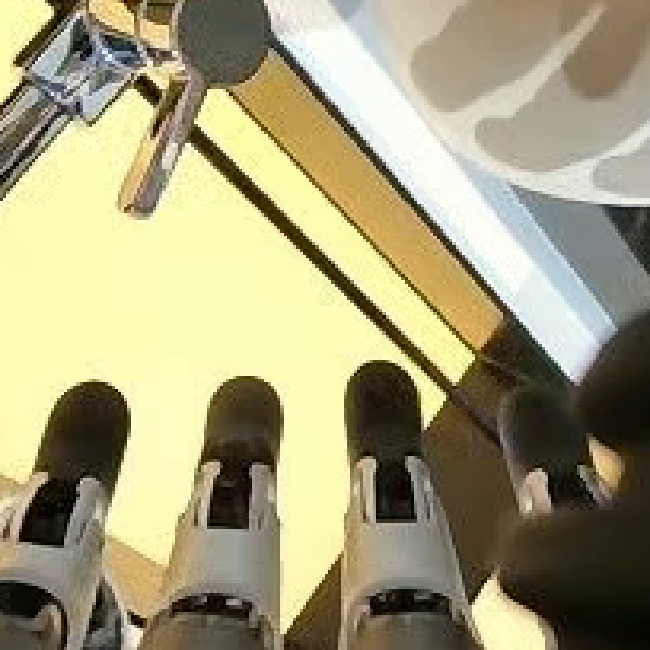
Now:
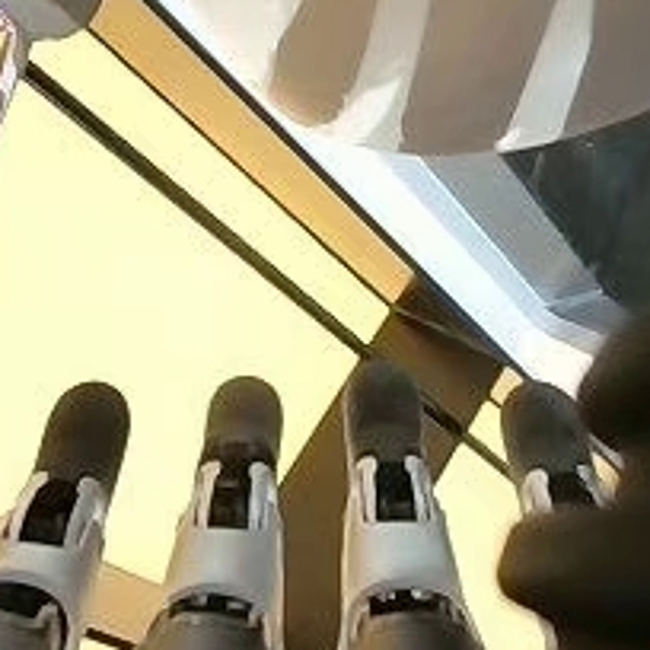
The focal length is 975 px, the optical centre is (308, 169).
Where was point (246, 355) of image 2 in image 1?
hidden
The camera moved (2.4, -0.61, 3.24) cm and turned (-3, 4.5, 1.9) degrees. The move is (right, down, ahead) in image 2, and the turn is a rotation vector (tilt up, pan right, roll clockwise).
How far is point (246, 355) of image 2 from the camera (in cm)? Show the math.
In image 1: hidden, so can't triangulate
Depth ~ 59.0 cm
